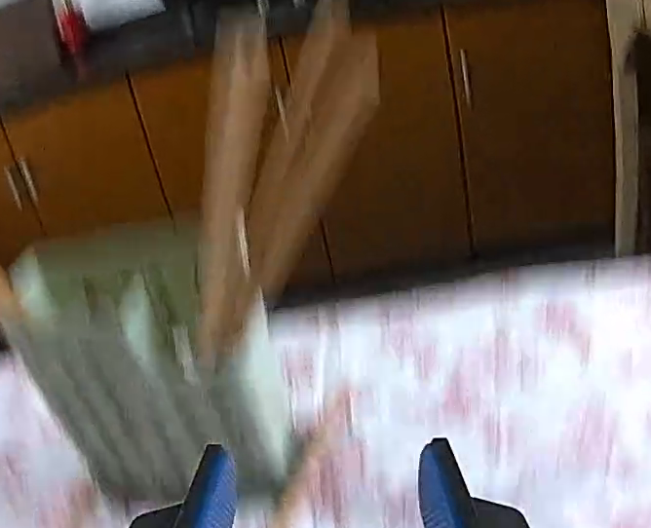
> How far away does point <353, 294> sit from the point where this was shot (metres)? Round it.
Around 1.67 metres
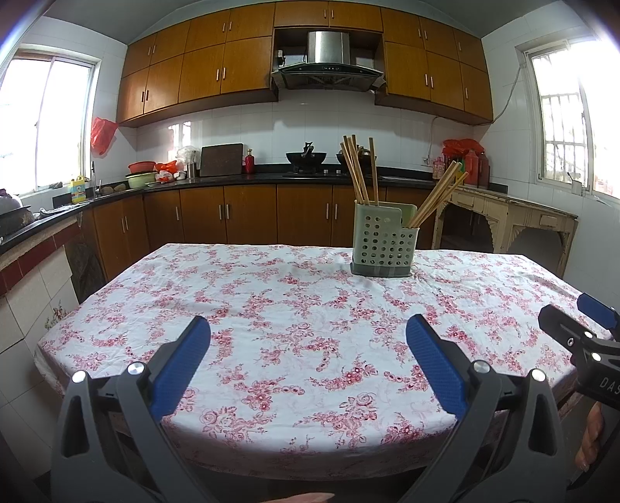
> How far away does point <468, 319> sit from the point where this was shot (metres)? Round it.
Around 0.32 metres
